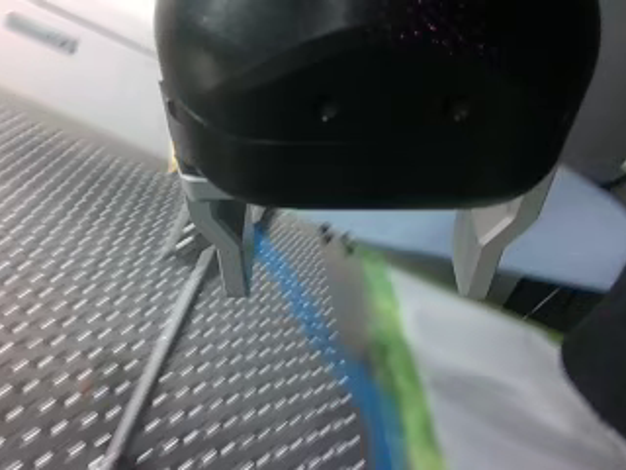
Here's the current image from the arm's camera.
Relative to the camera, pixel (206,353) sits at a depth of 368 mm.
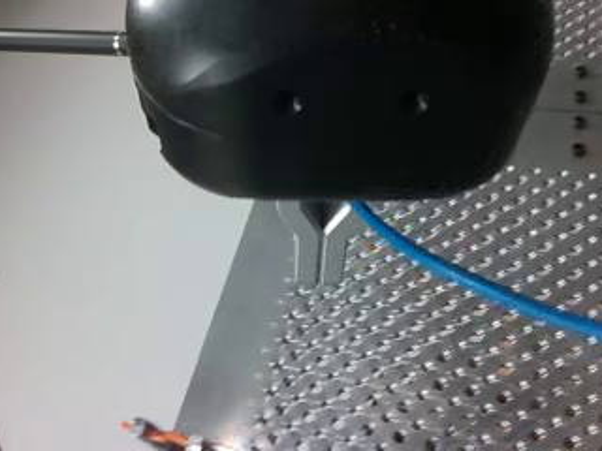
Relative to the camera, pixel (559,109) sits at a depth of 499 mm.
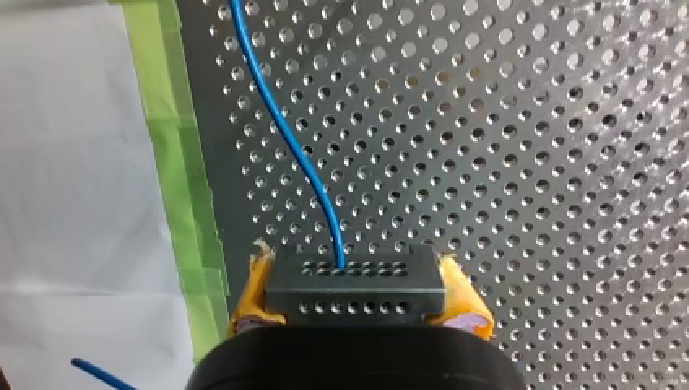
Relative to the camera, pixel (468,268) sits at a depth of 367 mm.
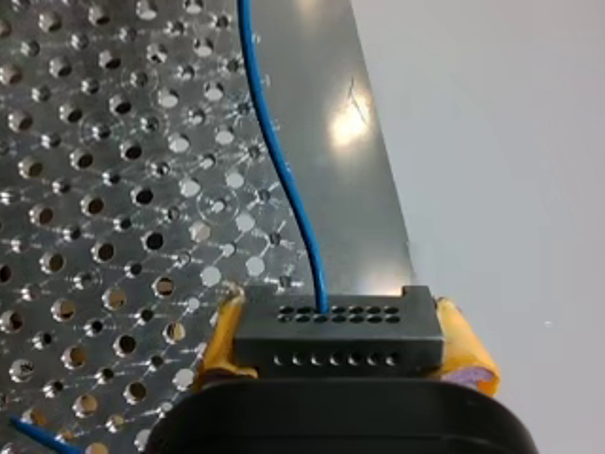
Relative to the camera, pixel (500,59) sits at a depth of 282 mm.
